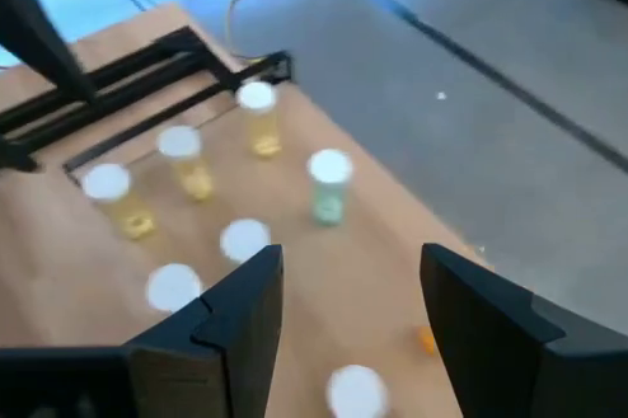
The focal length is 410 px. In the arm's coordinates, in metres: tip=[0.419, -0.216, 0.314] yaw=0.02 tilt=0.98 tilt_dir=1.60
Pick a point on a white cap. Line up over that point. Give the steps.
White cap: pixel (357, 393)
Spot straight below the gripper: (342, 384)
Gap right in the picture ≈ 0.006 m
Gap up in the picture ≈ -0.014 m
Picture right, in the arm's axes = (cos(yaw), sin(yaw)) = (cos(0.02), sin(0.02)) = (1.000, 0.020)
Picture up, in the arm's axes = (-sin(yaw), cos(yaw)) = (-0.020, 1.000)
Move = gap right × picture right + gap up × picture up = 0.006 × (1.000, 0.020) + (-0.014) × (-0.020, 1.000) = (0.006, -0.014) m
New position = tip + move = (0.419, -0.216) + (0.006, -0.014) = (0.425, -0.230) m
Distance to move = √(0.006² + (-0.014)²) = 0.015 m
Lined up already (within 0.02 m)? 0.015 < 0.02, so yes
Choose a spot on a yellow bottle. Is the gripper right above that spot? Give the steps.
Yellow bottle: pixel (179, 139)
Spot straight below the gripper: (342, 384)
Gap right in the picture ≈ -0.104 m
Gap up in the picture ≈ 0.137 m
Picture right, in the arm's axes = (cos(yaw), sin(yaw)) = (cos(0.02), sin(0.02)) = (1.000, 0.020)
Picture up, in the arm's axes = (-sin(yaw), cos(yaw)) = (-0.020, 1.000)
Move = gap right × picture right + gap up × picture up = -0.104 × (1.000, 0.020) + 0.137 × (-0.020, 1.000) = (-0.107, 0.135) m
New position = tip + move = (0.419, -0.216) + (-0.107, 0.135) = (0.312, -0.081) m
Distance to move = √((-0.107)² + 0.135²) = 0.172 m
Lined up (within 0.02 m)? 0.172 ≥ 0.02, so no
